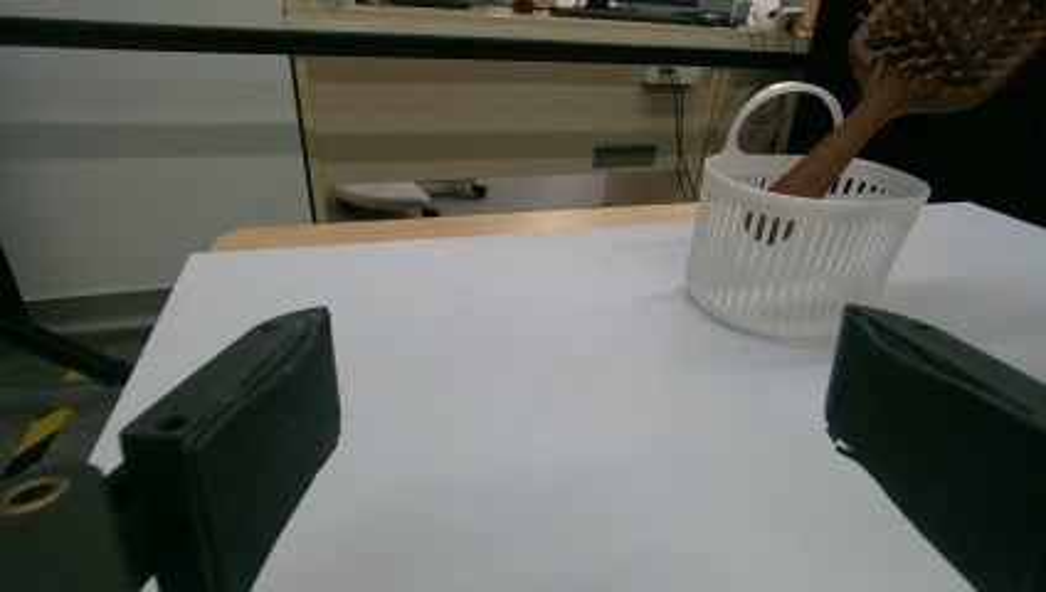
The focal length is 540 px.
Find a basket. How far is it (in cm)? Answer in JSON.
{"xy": [793, 255], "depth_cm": 30.6}
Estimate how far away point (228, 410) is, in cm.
6.3
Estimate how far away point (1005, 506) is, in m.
0.06
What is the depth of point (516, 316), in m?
0.34
